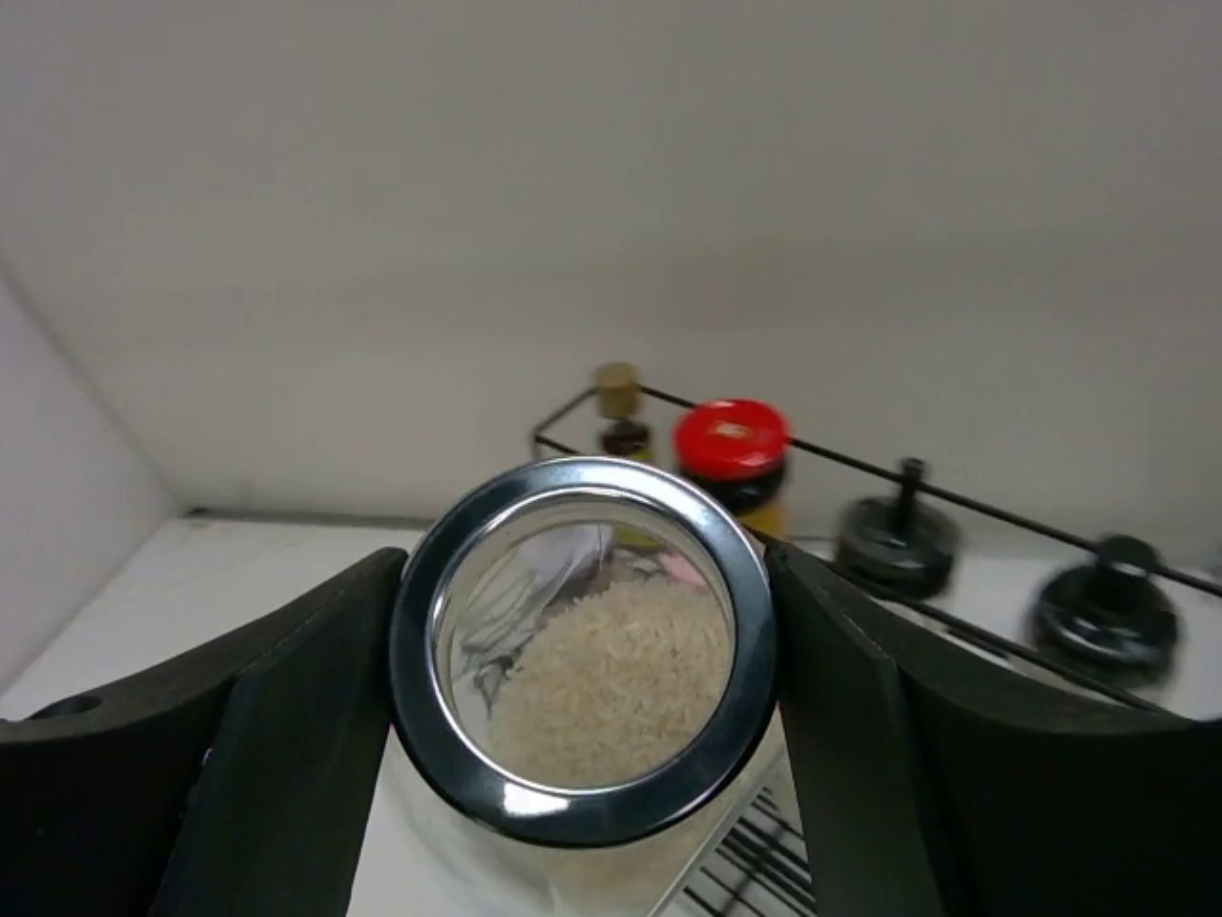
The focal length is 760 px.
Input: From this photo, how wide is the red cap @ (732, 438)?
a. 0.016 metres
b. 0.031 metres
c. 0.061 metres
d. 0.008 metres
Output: c.
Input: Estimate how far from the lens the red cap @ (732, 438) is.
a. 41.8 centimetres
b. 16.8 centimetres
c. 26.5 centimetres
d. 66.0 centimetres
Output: a.
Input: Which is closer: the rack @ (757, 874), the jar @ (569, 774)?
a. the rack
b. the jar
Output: b.
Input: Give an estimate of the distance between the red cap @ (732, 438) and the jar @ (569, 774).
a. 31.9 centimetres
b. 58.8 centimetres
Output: a.
